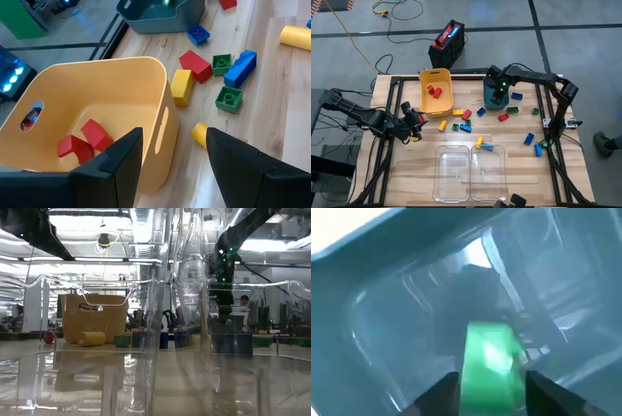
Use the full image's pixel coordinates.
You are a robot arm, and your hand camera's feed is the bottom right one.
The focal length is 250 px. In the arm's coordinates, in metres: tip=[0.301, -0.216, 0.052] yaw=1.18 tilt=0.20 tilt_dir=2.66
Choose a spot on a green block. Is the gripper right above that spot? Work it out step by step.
Green block: at (488, 377)
Spot straight below the gripper: (490, 383)
Error right in the picture: about -0.002 m
Error up in the picture: about 0.005 m
Picture right, in the arm's axes = (cos(yaw), sin(yaw)) = (cos(1.18), sin(1.18)) = (0.381, 0.925)
Picture up, in the arm's axes = (-sin(yaw), cos(yaw)) = (-0.925, 0.381)
Move = error right * picture right + error up * picture up = -0.002 * (0.381, 0.925) + 0.005 * (-0.925, 0.381) = (-0.005, 0.000) m
Goal = tip + move = (0.301, -0.216) + (-0.005, 0.000) = (0.296, -0.216) m
Length of the move = sqrt((-0.005)^2 + 0.000^2) = 0.005 m
Lined up (within 0.02 m)? 0.005 < 0.02, so yes
